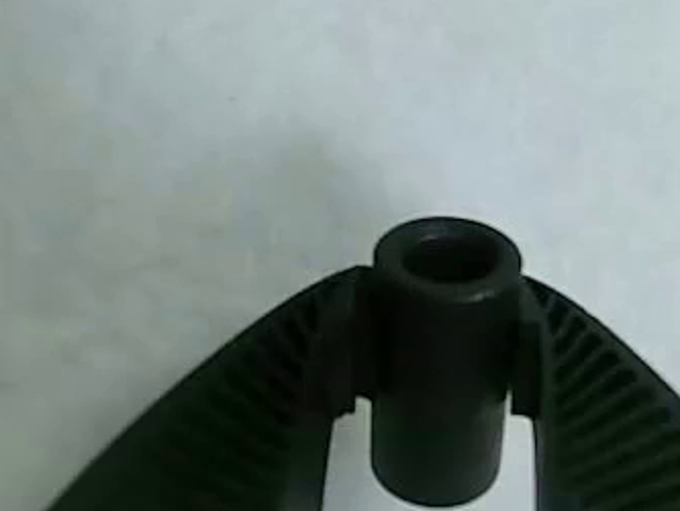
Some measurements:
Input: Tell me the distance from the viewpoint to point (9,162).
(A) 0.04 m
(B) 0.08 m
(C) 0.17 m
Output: C
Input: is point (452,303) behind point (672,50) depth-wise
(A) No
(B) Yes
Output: A
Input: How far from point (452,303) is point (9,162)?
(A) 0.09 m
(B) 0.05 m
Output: A
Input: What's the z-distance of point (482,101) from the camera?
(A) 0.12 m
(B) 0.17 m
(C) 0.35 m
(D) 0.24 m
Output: B
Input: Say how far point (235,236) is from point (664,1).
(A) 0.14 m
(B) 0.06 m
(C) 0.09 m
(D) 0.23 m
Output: C
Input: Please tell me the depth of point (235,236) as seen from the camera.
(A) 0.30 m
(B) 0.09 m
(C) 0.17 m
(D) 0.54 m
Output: C
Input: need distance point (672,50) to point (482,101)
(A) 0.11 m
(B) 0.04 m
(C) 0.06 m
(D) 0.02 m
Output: B
